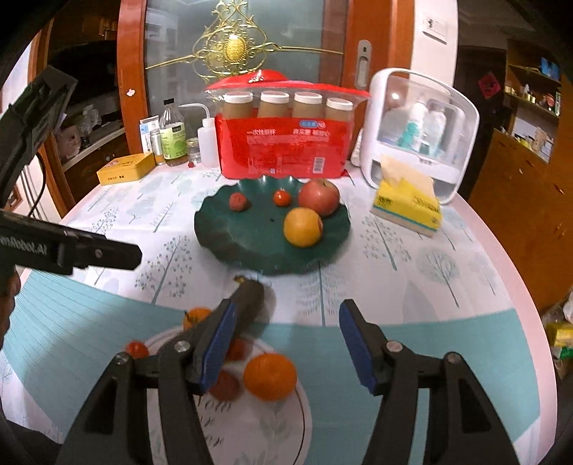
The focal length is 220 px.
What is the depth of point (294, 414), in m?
0.156
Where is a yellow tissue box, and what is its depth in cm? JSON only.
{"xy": [400, 204], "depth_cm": 34.8}
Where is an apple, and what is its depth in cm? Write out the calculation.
Pixel: (319, 196)
Endpoints: (302, 187), (338, 205)
Span in pixels = √((338 − 302)² + (205 − 187)²) = 40 px
True span ≈ 6.5 cm
Depth = focal length × true span ÷ span in pixels = 220 × 6.5 ÷ 40 = 35.8 cm
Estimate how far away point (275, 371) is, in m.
0.158
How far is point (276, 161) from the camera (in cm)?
43.5
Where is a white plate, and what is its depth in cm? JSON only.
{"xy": [247, 430], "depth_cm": 14.2}
